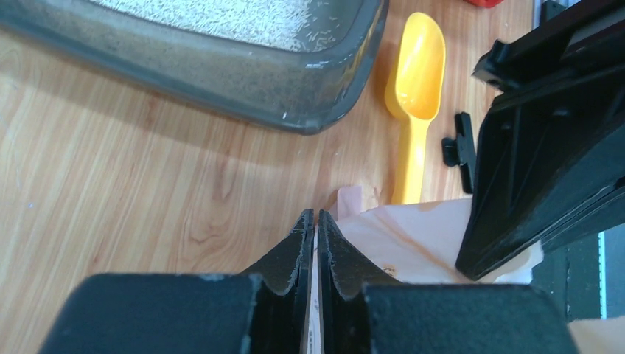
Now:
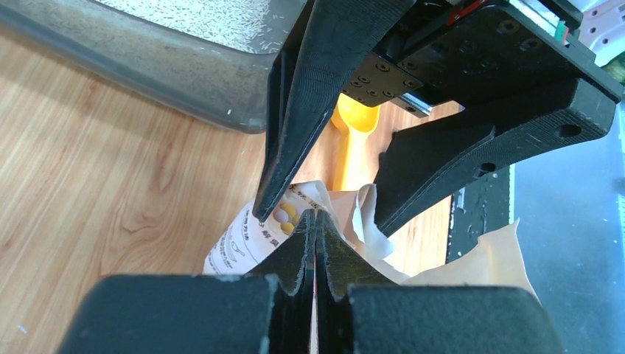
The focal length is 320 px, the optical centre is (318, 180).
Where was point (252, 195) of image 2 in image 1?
[311, 197]
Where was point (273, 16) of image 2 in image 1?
[318, 4]
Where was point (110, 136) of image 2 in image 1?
[172, 148]
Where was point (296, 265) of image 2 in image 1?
on the gripper
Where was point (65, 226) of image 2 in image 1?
[141, 240]
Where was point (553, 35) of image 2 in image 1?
out of view
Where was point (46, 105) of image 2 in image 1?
[113, 125]
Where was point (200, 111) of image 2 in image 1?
[256, 118]
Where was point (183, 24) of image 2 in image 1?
[229, 26]
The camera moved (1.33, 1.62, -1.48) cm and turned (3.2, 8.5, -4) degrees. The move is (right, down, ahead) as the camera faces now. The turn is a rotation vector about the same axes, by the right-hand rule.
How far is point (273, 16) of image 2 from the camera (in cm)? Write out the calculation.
In image 1: (318, 4)
Lens distortion: small
Without the rotation = (318, 4) rotated by (-3.2, -8.5, 4) degrees = (282, 24)
Parallax in x = 282 - 273 = 9 px, too small to triangulate
Estimated depth: about 38.4 cm
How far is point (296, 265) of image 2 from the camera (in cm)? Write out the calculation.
In image 1: it moves with the camera, so can't triangulate
Estimated depth: about 8.4 cm
